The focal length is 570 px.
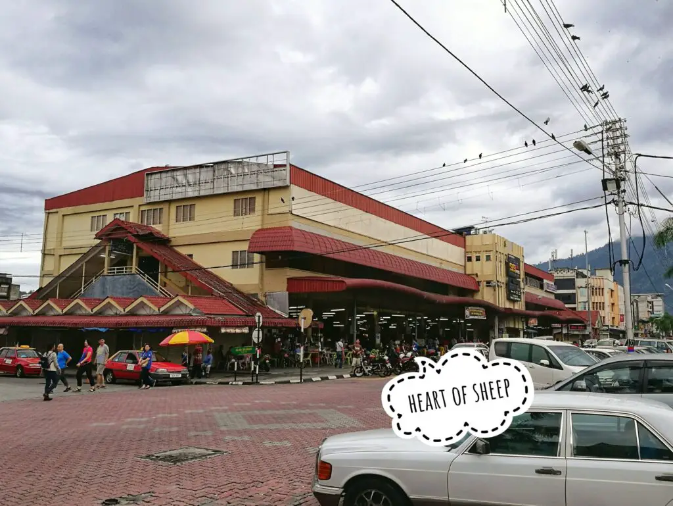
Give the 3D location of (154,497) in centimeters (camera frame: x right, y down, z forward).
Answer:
(-226, 303, 713)

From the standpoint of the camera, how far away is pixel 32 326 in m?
32.4

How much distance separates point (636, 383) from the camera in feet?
31.5

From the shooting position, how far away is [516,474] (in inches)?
193

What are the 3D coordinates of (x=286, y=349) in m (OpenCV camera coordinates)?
(-2.90, 5.53, 33.09)

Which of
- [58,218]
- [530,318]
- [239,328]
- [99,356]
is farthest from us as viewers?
[530,318]

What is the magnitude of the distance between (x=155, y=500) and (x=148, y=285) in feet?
91.2

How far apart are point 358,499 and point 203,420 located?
879 centimetres

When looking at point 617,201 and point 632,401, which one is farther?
point 617,201

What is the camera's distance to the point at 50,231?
1800 inches

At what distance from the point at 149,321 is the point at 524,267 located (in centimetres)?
5142

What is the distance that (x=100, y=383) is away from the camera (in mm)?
22344

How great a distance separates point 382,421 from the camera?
12.4 m

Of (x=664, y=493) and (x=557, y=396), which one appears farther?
(x=557, y=396)

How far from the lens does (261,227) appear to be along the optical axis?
35.6 m

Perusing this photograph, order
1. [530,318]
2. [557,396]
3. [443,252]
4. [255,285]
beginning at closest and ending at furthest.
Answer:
[557,396], [255,285], [443,252], [530,318]

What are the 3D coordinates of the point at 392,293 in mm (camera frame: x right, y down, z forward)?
(3498, 2525, 36188)

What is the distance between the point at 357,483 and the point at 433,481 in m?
0.75

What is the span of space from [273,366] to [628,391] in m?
24.5

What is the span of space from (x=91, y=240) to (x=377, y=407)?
3486 cm

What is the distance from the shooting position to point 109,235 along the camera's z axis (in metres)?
37.4

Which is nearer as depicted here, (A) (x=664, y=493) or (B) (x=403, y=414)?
(A) (x=664, y=493)

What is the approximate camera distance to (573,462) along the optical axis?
4809 mm
